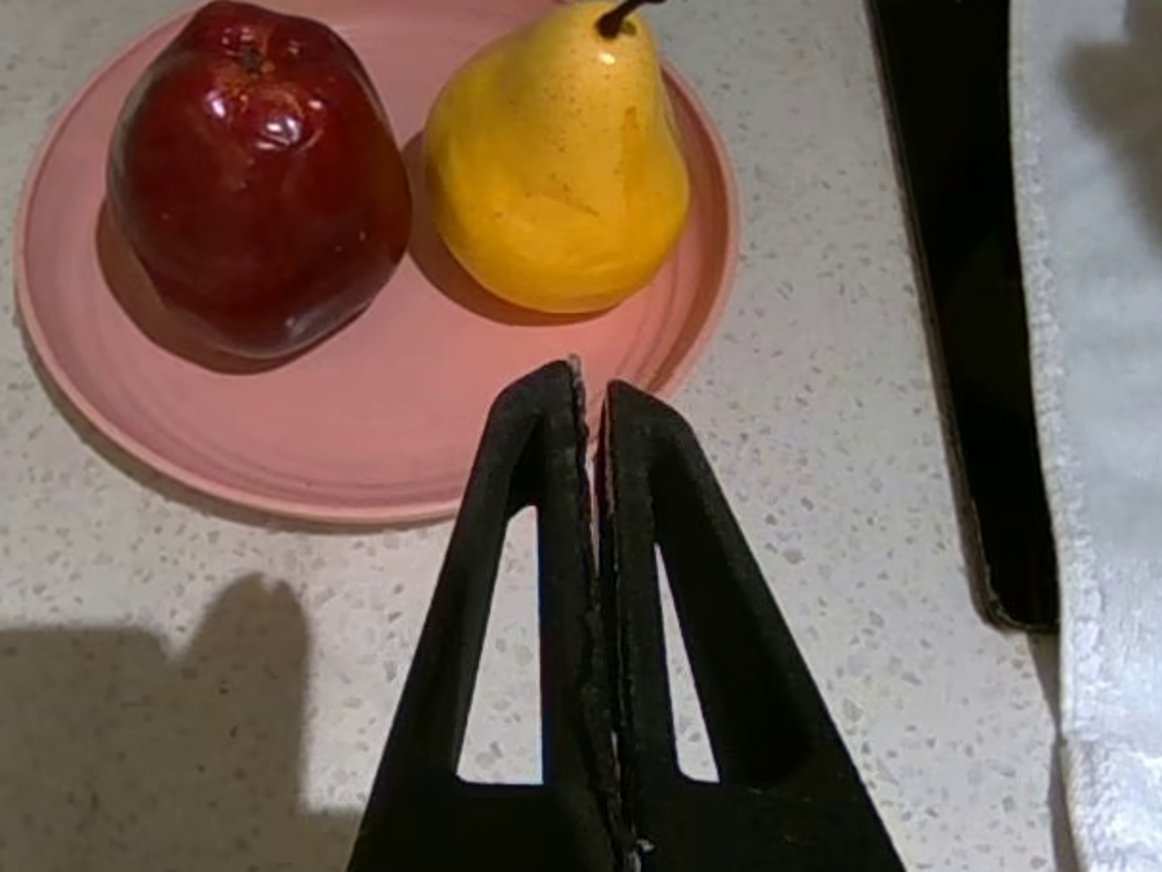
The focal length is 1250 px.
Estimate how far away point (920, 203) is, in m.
0.370
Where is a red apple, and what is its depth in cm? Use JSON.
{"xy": [252, 170], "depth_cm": 27.0}
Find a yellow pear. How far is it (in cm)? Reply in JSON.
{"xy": [558, 176], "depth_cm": 29.1}
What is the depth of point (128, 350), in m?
0.324
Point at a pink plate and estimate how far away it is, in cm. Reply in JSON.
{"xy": [329, 437], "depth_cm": 31.7}
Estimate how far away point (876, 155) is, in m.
0.383
